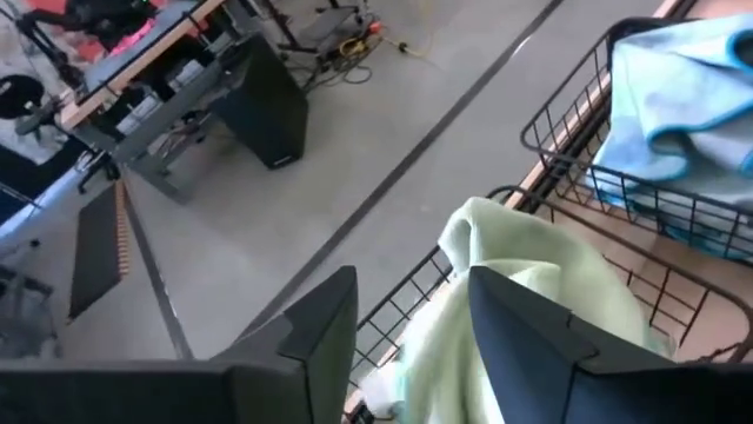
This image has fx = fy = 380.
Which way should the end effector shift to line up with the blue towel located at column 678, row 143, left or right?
Confirmed: right.
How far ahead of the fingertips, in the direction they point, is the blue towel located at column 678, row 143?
242 mm ahead.
